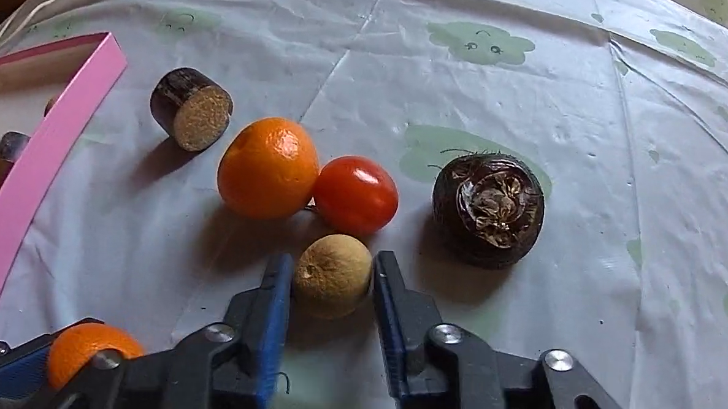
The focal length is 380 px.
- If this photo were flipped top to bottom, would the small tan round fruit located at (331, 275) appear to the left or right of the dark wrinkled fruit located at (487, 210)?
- left
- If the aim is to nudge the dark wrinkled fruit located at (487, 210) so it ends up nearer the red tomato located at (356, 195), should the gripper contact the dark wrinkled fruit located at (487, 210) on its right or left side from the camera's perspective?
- right
